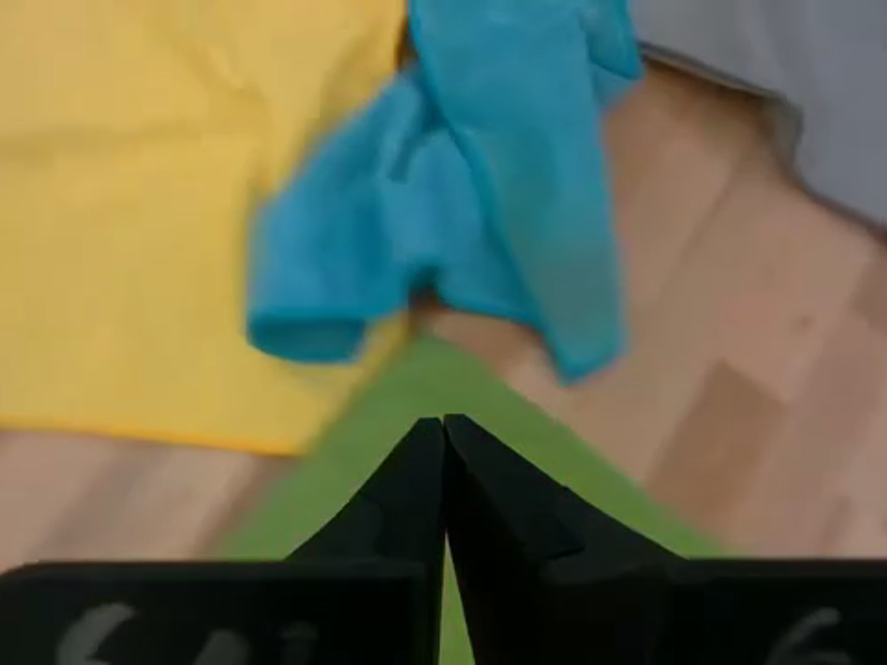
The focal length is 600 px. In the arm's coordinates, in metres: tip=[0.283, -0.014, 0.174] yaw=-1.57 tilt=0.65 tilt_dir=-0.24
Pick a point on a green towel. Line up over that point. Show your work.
Green towel: pixel (435, 385)
Spot straight below the gripper: (341, 484)
Gap right in the image ≈ 0.046 m
Gap up in the image ≈ 0.048 m
Image right, in the arm's axes = (cos(yaw), sin(yaw)) = (cos(-1.57), sin(-1.57)) = (0.001, -1.000)
Image up, in the arm's axes = (-sin(yaw), cos(yaw)) = (1.000, 0.001)
Move = gap right · image right + gap up · image up = 0.046 · (0.001, -1.000) + 0.048 · (1.000, 0.001) = (0.048, -0.046) m
Goal = tip + move = (0.283, -0.014) + (0.048, -0.046) = (0.331, -0.060) m
Length of the move = √(0.048² + (-0.046)²) = 0.066 m
Lined up to begin with (within 0.02 m)? 0.066 ≥ 0.02, so no
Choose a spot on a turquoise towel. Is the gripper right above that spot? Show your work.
Turquoise towel: pixel (446, 200)
Spot straight below the gripper: (341, 484)
Gap right in the image ≈ 0.047 m
Gap up in the image ≈ 0.135 m
Image right, in the arm's axes = (cos(yaw), sin(yaw)) = (cos(-1.57), sin(-1.57)) = (0.001, -1.000)
Image up, in the arm's axes = (-sin(yaw), cos(yaw)) = (1.000, 0.001)
Move = gap right · image right + gap up · image up = 0.047 · (0.001, -1.000) + 0.135 · (1.000, 0.001) = (0.135, -0.047) m
Goal = tip + move = (0.283, -0.014) + (0.135, -0.047) = (0.418, -0.061) m
Length of the move = √(0.135² + (-0.047)²) = 0.143 m
Lined up (within 0.02 m)? 0.143 ≥ 0.02, so no
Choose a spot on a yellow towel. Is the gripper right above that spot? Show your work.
Yellow towel: pixel (69, 141)
Spot straight below the gripper: (341, 484)
Gap right in the image ≈ -0.145 m
Gap up in the image ≈ 0.173 m
Image right, in the arm's axes = (cos(yaw), sin(yaw)) = (cos(-1.57), sin(-1.57)) = (0.001, -1.000)
Image up, in the arm's axes = (-sin(yaw), cos(yaw)) = (1.000, 0.001)
Move = gap right · image right + gap up · image up = -0.145 · (0.001, -1.000) + 0.173 · (1.000, 0.001) = (0.173, 0.145) m
Goal = tip + move = (0.283, -0.014) + (0.173, 0.145) = (0.456, 0.131) m
Length of the move = √(0.173² + 0.145²) = 0.226 m
Lined up (within 0.02 m)? 0.226 ≥ 0.02, so no
